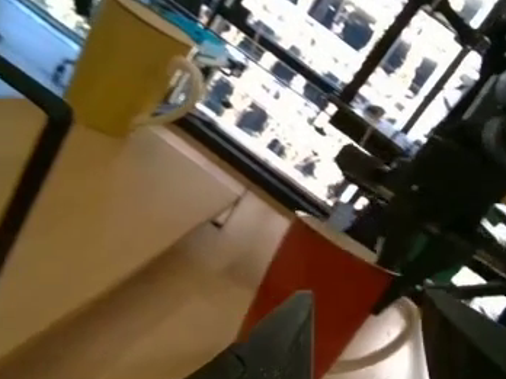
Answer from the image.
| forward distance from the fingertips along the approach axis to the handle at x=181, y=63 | 38.7 cm. |
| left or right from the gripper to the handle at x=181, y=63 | Left. |
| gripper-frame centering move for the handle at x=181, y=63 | Left by 15.0 cm, then up by 4.8 cm. |
